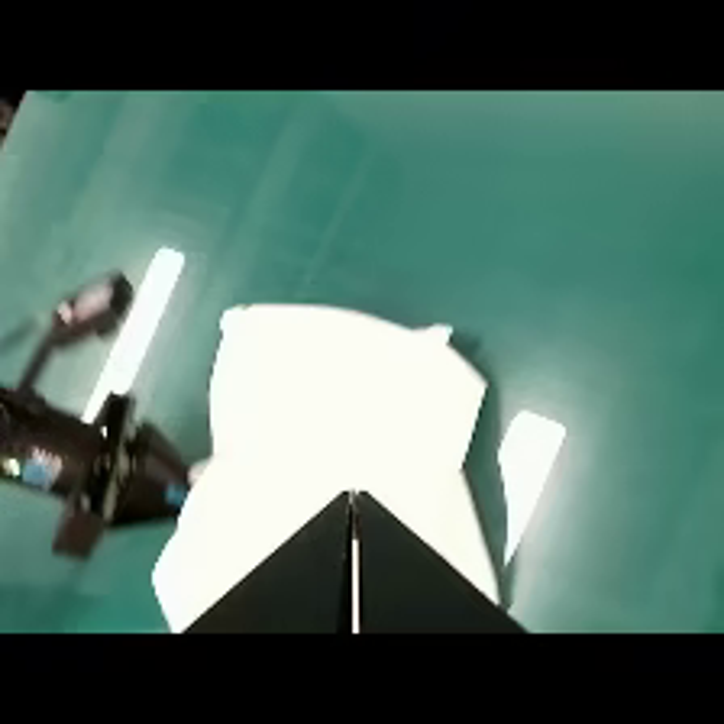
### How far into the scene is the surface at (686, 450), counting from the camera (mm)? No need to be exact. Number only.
407

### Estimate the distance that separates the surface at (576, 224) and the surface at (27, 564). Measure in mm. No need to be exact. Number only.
554

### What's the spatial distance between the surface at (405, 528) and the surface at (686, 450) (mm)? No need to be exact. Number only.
323

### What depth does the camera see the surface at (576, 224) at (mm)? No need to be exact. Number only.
463

